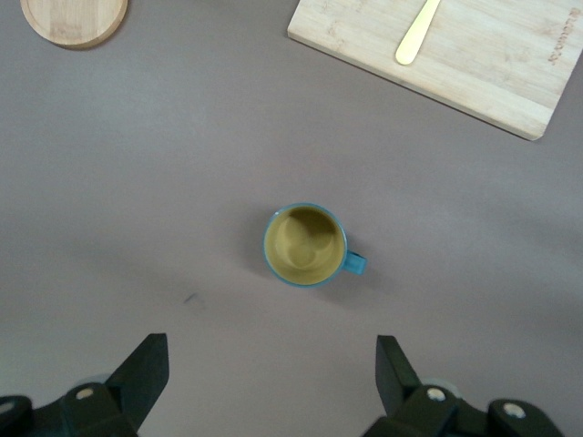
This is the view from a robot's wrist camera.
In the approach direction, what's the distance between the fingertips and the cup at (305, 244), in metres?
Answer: 0.26 m
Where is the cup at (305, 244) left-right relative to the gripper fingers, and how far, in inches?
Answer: 1 in to the right
